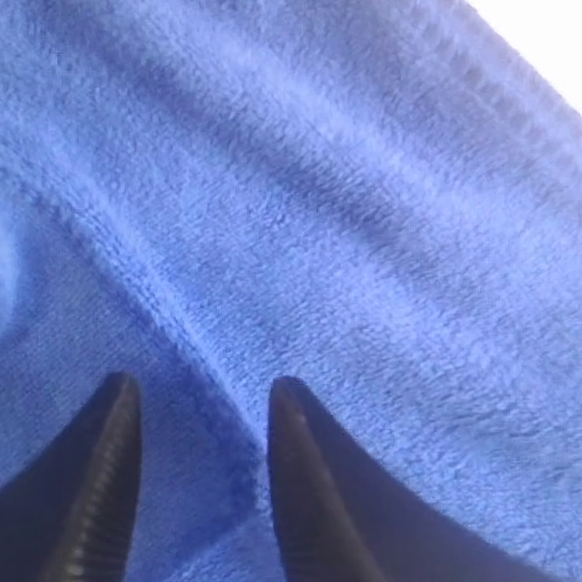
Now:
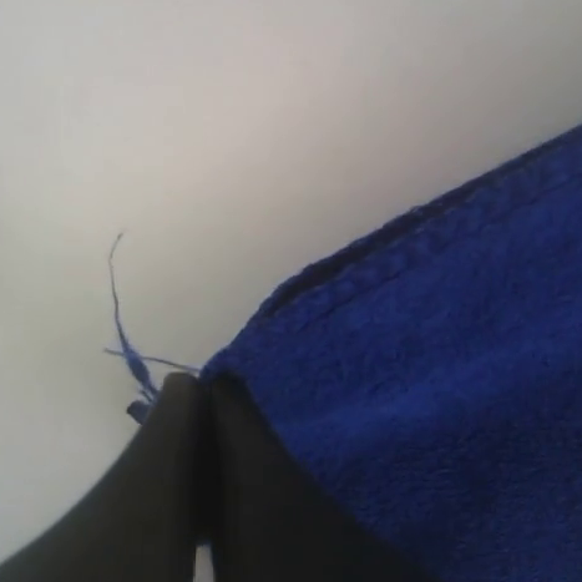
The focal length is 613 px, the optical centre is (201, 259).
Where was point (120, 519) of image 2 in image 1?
on the gripper
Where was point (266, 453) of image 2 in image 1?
on the gripper
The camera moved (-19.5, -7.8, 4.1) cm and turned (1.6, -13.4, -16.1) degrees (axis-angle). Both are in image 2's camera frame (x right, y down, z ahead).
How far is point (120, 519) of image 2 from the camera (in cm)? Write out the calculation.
Match in image 1: it moves with the camera, so can't triangulate
Depth by eye ≈ 7.1 cm
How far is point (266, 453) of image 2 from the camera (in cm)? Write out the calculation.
Match in image 1: it moves with the camera, so can't triangulate
Depth by eye ≈ 8.8 cm
